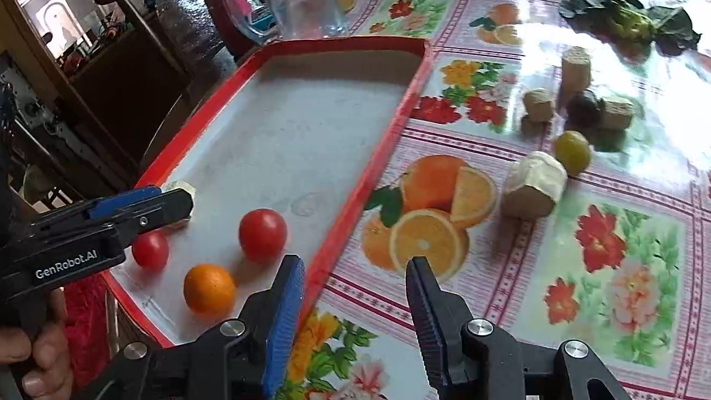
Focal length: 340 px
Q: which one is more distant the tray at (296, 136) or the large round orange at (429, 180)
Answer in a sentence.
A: Given the tray at (296, 136) and the large round orange at (429, 180), the farther one from the lens is the tray.
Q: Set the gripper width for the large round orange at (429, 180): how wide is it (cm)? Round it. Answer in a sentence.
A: A grasp on the large round orange at (429, 180) requires a jaw opening of about 4 centimeters.
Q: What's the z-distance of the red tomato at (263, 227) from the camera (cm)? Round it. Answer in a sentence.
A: From where the picture was taken, the red tomato at (263, 227) is about 19 centimeters away.
